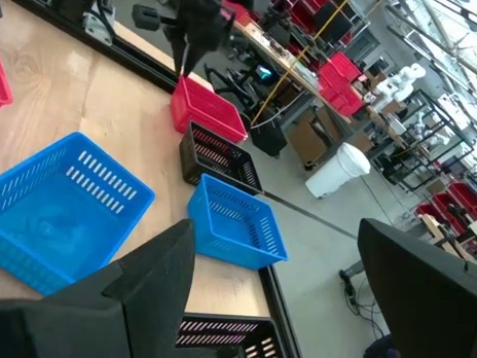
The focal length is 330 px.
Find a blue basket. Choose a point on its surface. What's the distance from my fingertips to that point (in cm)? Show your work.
Where the fingertips would meet: at (279, 231), depth: about 10.9 cm
Blue basket: at (52, 215), depth: about 34.1 cm
Ahead = object depth - fingertip depth = 34.1 - 10.9 = 23.2 cm
Right of the fingertips: about -21.1 cm
Down from the fingertips: about 2.4 cm
Distance = sqrt(ahead^2 + right^2 + down^2) = sqrt(23.2^2 + (-21.1)^2 + 2.4^2) = 31.5 cm
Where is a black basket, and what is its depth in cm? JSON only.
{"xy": [213, 156], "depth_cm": 63.7}
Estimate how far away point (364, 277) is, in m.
2.861
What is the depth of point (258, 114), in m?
3.262
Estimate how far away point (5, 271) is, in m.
0.278
